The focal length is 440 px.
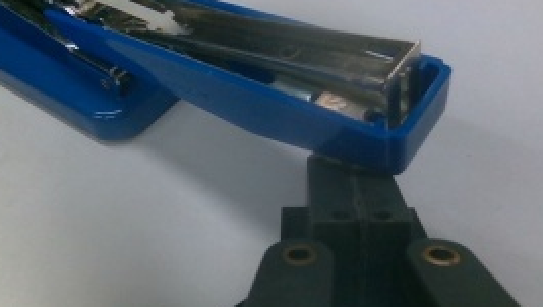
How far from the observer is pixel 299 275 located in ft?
0.212

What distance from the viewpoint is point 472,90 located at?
0.149 metres

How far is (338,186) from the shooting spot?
86 millimetres

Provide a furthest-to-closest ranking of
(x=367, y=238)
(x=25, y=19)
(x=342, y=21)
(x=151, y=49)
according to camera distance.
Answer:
1. (x=342, y=21)
2. (x=25, y=19)
3. (x=151, y=49)
4. (x=367, y=238)

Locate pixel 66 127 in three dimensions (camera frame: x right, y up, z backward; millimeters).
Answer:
(-66, 8, -147)

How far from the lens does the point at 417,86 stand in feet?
0.266

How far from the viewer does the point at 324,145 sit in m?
0.086

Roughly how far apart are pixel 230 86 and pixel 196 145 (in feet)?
0.186

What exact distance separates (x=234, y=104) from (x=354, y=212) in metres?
0.033

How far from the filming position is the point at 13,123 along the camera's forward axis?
0.487ft

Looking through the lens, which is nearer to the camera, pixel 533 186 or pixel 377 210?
pixel 377 210

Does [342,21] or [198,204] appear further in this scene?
[342,21]

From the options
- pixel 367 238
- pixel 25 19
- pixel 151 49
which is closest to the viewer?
pixel 367 238

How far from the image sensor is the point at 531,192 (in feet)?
0.410

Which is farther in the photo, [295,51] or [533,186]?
[533,186]

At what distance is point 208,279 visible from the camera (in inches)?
4.53

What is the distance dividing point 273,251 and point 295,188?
2.30 inches

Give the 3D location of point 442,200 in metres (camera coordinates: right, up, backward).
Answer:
(0.050, -0.014, -0.125)

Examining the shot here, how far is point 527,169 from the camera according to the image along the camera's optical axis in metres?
0.129

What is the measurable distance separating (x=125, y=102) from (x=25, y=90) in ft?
0.131

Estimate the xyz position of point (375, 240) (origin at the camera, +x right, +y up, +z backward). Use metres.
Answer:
(0.018, -0.015, -0.075)

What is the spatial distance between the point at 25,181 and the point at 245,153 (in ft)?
0.214

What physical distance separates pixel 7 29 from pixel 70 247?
8.4 centimetres
